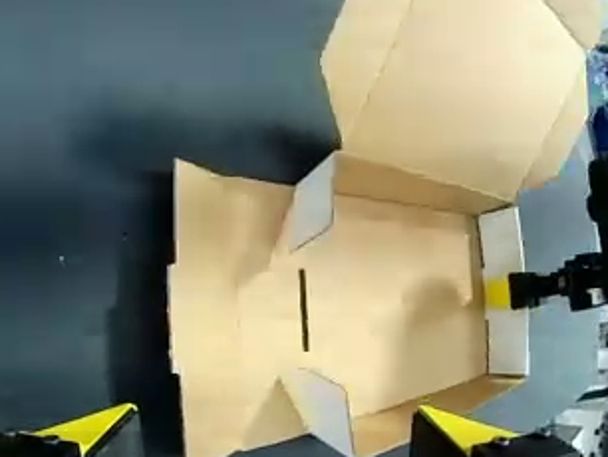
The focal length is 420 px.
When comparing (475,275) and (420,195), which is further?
(475,275)

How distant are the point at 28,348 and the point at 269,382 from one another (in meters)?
0.117

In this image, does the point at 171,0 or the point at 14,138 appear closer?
the point at 14,138

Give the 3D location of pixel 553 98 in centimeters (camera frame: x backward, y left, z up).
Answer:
(-24.0, -17.0, 9.1)

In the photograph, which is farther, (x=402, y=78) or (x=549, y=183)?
(x=549, y=183)

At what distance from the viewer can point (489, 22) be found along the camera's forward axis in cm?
18.0

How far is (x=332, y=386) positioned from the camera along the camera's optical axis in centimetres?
17.4

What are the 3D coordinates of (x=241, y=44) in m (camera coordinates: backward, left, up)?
(-0.231, 0.036, 0.110)

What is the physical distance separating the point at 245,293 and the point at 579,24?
0.265 m

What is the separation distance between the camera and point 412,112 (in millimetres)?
200

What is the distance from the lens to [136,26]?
194 millimetres

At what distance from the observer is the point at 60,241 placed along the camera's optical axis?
157mm

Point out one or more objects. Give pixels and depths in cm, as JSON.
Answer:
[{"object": "cardboard", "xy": [384, 320], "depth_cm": 25.3}]

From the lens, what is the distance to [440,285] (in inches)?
11.47

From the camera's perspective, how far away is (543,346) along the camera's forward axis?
0.399 meters

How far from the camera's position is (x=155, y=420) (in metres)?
0.167

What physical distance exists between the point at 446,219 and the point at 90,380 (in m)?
0.262

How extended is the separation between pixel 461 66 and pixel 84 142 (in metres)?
0.186
